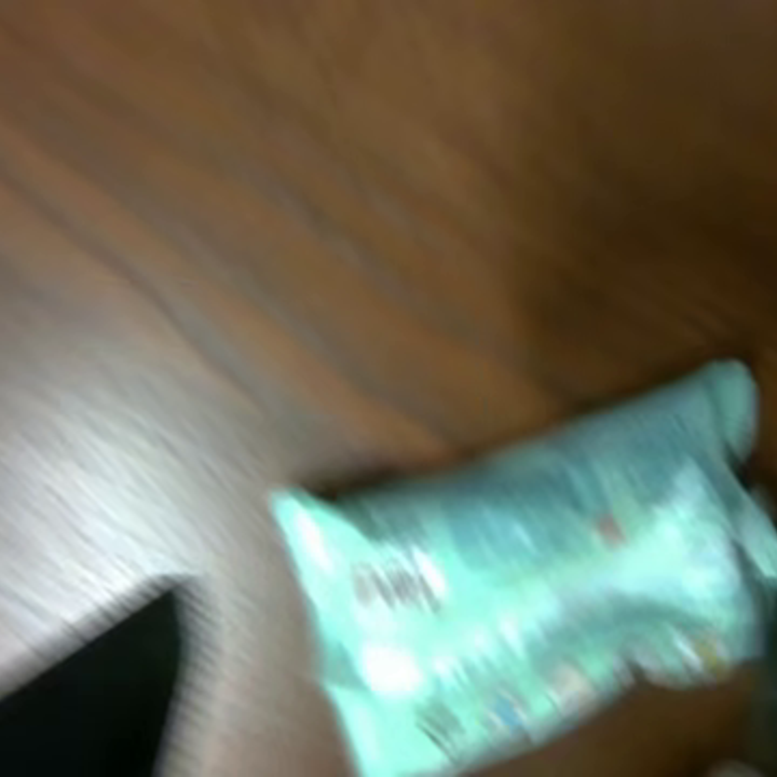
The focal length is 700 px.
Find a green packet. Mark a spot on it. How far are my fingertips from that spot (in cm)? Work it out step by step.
Where the fingertips would meet: pixel (467, 643), depth ≈ 9.5 cm
Green packet: pixel (525, 579), depth ≈ 17.5 cm
Forward = object depth − fingertip depth = 17.5 − 9.5 = 8.0 cm
Right of the fingertips ≈ 1.4 cm
Down from the fingertips ≈ 1.4 cm
Straight-line distance = √(forward² + right² + down²) = √(8.0² + 1.4² + 1.4²) = 8.2 cm
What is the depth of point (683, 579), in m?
0.180
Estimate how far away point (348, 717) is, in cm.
19.7
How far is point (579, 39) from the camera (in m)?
0.182
